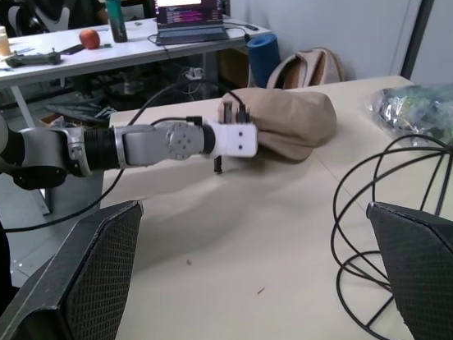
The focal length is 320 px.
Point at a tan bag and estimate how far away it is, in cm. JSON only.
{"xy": [307, 68], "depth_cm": 111.8}
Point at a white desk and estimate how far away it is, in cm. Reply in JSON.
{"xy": [98, 52], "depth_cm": 120.7}
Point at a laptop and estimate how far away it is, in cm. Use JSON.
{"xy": [189, 15], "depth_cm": 128.1}
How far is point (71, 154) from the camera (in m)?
0.41
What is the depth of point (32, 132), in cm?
38.6
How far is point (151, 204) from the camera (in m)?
0.50
